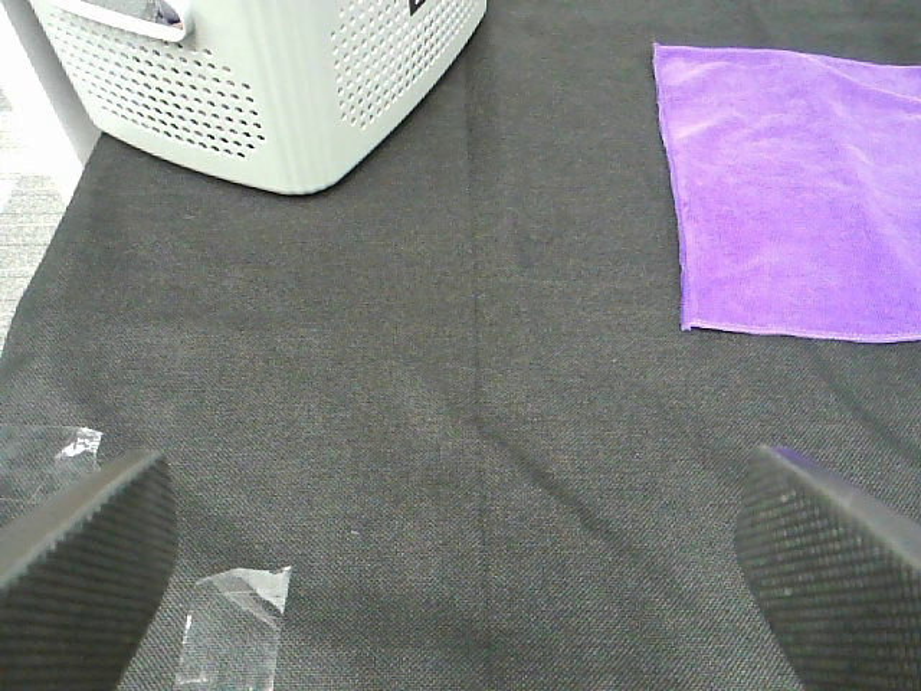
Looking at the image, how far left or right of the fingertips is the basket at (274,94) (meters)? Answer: 0.107 meters left.
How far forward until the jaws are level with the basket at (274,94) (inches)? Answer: Something like 14.0 inches.
